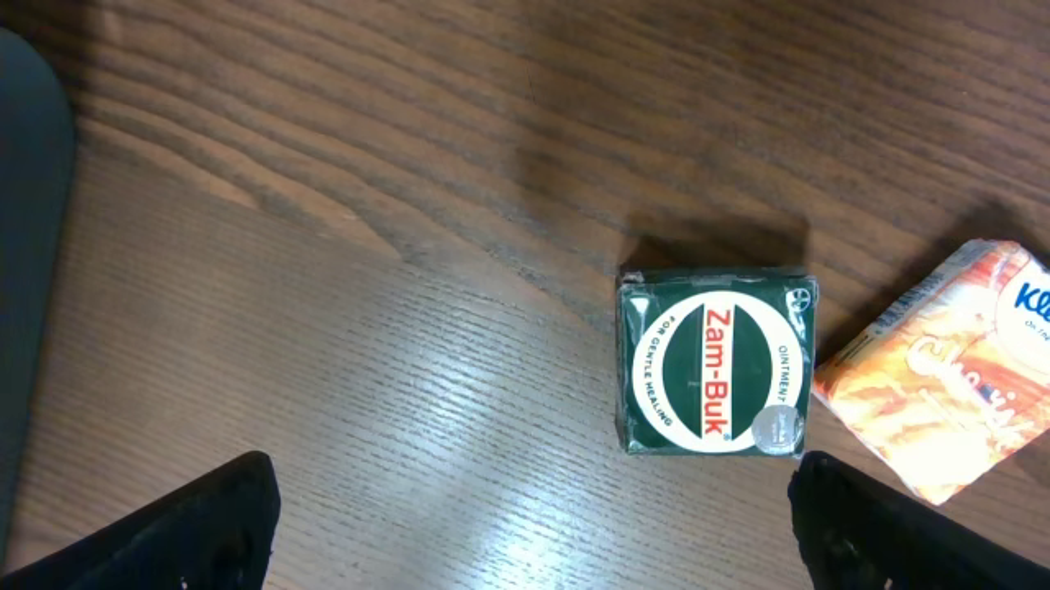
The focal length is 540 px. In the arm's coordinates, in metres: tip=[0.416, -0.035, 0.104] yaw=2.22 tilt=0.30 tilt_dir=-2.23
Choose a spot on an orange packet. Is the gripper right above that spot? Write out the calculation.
Orange packet: at (935, 384)
Spot straight below the gripper: (551, 335)
Error right in the image ≈ 0.123 m
Error up in the image ≈ -0.005 m
Image right, in the arm's axes = (cos(yaw), sin(yaw)) = (cos(2.22), sin(2.22)) = (-0.605, 0.797)
Image up, in the arm's axes = (-sin(yaw), cos(yaw)) = (-0.797, -0.605)
Move = error right * image right + error up * image up = 0.123 * (-0.605, 0.797) + (-0.005) * (-0.797, -0.605) = (-0.070, 0.101) m
Target = tip + move = (0.416, -0.035) + (-0.070, 0.101) = (0.346, 0.066) m
Length of the move = sqrt((-0.070)^2 + 0.101^2) = 0.123 m
Lined up (within 0.02 m)? 0.123 >= 0.02, so no
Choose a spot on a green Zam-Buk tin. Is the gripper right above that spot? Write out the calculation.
Green Zam-Buk tin: at (712, 325)
Spot straight below the gripper: (551, 335)
Error right in the image ≈ 0.053 m
Error up in the image ≈ 0.012 m
Image right, in the arm's axes = (cos(yaw), sin(yaw)) = (cos(2.22), sin(2.22)) = (-0.605, 0.797)
Image up, in the arm's axes = (-sin(yaw), cos(yaw)) = (-0.797, -0.605)
Move = error right * image right + error up * image up = 0.053 * (-0.605, 0.797) + 0.012 * (-0.797, -0.605) = (-0.042, 0.035) m
Target = tip + move = (0.416, -0.035) + (-0.042, 0.035) = (0.374, 0.000) m
Length of the move = sqrt((-0.042)^2 + 0.035^2) = 0.055 m
Lined up (within 0.02 m)? 0.055 >= 0.02, so no
